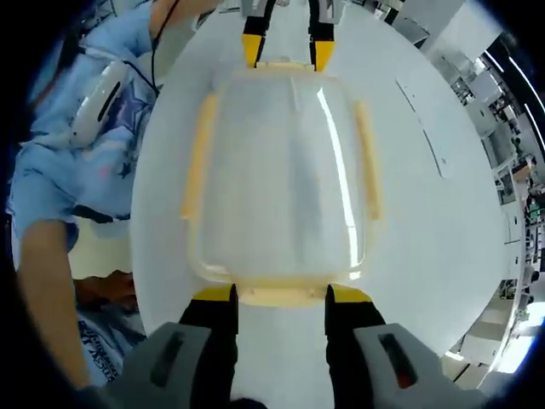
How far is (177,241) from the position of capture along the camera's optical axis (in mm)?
179

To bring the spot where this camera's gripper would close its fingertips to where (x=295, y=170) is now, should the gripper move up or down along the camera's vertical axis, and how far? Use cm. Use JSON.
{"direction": "up", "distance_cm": 9.6}

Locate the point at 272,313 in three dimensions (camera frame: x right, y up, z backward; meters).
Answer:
(-0.012, -0.119, -0.177)

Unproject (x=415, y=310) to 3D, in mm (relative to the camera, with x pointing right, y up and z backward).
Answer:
(205, -160, -187)

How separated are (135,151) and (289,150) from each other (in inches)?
12.44

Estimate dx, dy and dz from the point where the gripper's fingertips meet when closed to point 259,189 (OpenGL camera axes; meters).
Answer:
(-0.036, 0.074, -0.065)

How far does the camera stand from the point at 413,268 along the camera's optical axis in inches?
7.77

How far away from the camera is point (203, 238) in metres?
0.176

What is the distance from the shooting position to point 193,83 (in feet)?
0.717

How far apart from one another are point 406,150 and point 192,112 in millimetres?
337

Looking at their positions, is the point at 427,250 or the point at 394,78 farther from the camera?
the point at 394,78

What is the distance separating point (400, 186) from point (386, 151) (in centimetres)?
5.7

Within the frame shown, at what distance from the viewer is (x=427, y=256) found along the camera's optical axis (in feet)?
0.662

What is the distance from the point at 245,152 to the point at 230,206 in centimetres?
6.7

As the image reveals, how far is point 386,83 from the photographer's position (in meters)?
0.282

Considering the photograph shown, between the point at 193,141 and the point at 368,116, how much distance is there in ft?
0.868

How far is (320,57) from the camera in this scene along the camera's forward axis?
0.453 ft

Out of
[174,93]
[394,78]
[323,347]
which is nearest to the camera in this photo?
[323,347]

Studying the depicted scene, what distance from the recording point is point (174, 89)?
0.214 metres

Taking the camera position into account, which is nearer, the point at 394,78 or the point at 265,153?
the point at 265,153

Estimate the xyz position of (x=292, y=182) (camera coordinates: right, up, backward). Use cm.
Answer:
(1.1, 2.7, -19.8)

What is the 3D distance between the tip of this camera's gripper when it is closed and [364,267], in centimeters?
11.6

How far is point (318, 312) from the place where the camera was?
0.182 m

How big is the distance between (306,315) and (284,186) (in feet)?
0.496

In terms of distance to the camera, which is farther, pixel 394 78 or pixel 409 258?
pixel 394 78

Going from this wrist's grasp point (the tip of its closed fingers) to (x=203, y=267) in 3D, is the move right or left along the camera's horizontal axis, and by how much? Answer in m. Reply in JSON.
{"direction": "left", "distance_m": 0.095}

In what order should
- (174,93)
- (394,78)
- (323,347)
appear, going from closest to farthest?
(323,347) → (174,93) → (394,78)
